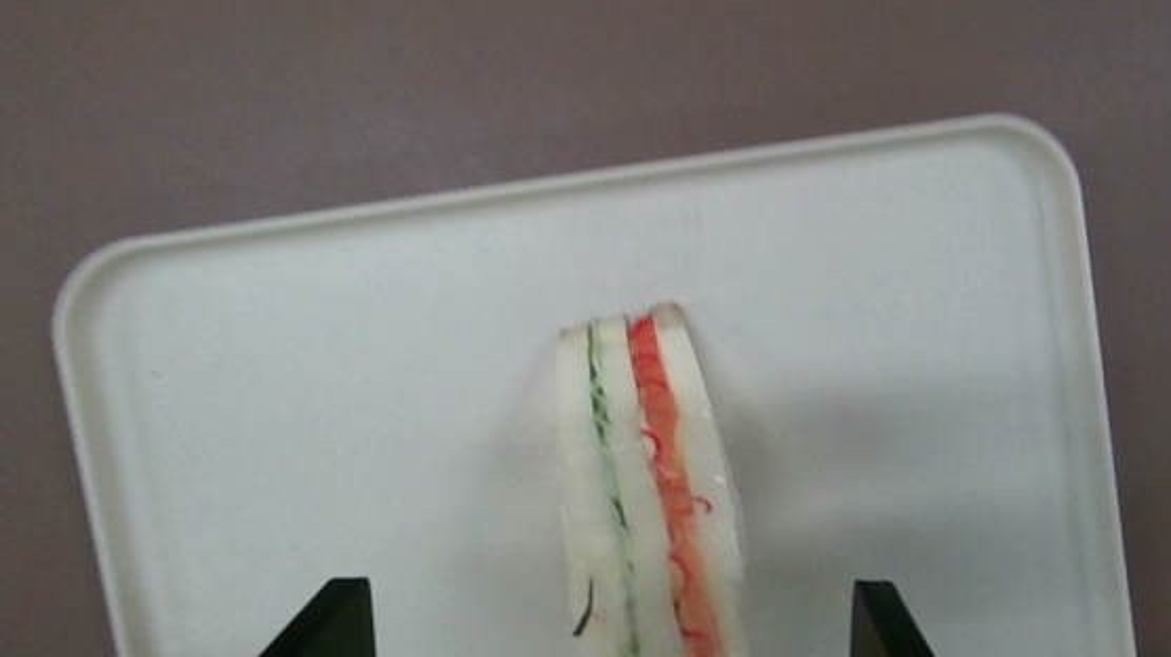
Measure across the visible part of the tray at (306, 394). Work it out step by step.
True size ≈ 38.1 cm
Opposite edges: (105, 581), (1107, 435)
Size in pixels = sqrt((1107 - 105)^2 + (581 - 435)^2) = 1013 px
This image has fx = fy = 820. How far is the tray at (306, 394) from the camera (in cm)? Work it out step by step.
Depth = focal length * true size / size in pixels = 820 * 38.1 / 1013 = 30.8 cm
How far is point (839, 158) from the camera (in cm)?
31.2
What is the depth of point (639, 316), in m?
0.308
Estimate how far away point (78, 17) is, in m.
0.291
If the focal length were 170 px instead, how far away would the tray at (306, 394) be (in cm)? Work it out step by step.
Depth = focal length * true size / size in pixels = 170 * 38.1 / 1013 = 6.4 cm
